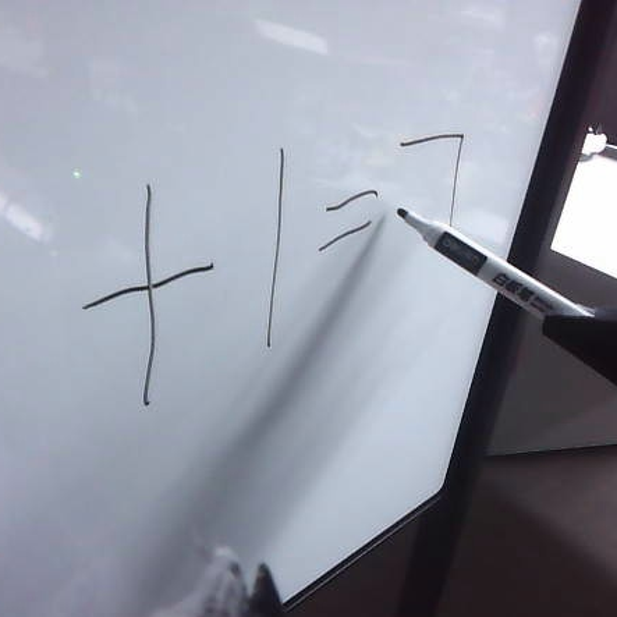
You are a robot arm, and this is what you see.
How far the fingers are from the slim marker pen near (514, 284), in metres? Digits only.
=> 0.275
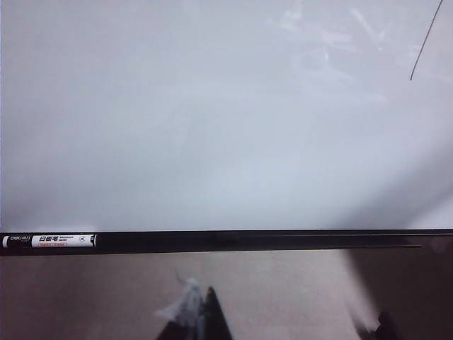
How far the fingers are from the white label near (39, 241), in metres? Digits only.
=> 0.389
